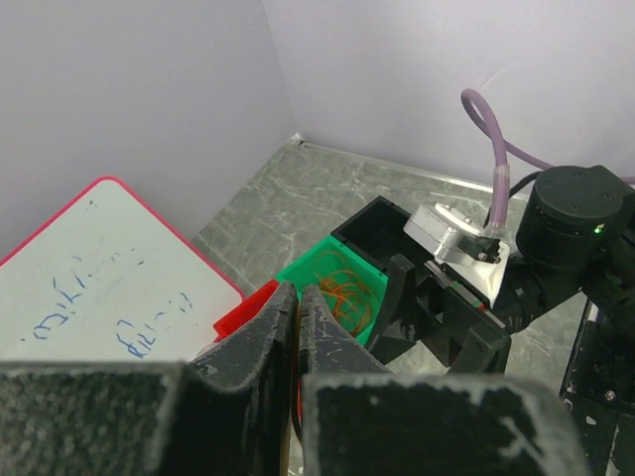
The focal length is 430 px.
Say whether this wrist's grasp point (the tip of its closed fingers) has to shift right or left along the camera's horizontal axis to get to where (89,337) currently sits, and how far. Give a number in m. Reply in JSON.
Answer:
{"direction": "left", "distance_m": 0.312}

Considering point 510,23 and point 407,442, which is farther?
point 510,23

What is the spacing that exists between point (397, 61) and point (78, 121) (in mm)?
556

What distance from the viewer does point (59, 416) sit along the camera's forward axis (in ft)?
0.103

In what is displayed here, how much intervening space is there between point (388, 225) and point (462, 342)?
47.2 cm

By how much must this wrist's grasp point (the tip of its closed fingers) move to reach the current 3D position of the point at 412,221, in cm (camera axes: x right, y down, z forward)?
(7.1, -3.0, 14.8)

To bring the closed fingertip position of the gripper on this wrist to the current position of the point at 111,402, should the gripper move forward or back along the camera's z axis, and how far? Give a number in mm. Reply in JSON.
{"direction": "back", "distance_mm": 117}

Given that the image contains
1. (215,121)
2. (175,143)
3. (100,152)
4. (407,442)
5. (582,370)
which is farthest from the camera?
(215,121)

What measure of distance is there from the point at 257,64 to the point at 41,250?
0.566 metres

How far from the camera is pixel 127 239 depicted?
2.092 feet

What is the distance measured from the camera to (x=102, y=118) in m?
0.678

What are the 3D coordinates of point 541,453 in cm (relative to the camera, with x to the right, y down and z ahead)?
(1.6, 1.5, 3.0)

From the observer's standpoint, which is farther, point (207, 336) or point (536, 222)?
point (207, 336)

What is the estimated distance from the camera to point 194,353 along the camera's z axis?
26.07 inches

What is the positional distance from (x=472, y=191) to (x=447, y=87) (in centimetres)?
20.3

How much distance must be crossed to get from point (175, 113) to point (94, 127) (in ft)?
0.505

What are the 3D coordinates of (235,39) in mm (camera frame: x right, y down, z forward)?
(-161, -392, 844)

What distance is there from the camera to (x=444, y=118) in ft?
2.729

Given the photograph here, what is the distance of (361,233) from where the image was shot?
765 millimetres

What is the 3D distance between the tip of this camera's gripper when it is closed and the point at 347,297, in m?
0.580

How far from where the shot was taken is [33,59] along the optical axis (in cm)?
57.6

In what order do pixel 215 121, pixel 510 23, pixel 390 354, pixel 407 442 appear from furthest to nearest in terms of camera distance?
pixel 215 121 > pixel 510 23 > pixel 390 354 > pixel 407 442

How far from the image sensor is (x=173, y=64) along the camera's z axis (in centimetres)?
75.1

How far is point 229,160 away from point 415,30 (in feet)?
1.471

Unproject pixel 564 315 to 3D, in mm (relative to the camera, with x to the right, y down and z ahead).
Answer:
(368, 116, 633)

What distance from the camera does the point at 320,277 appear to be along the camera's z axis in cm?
72.8
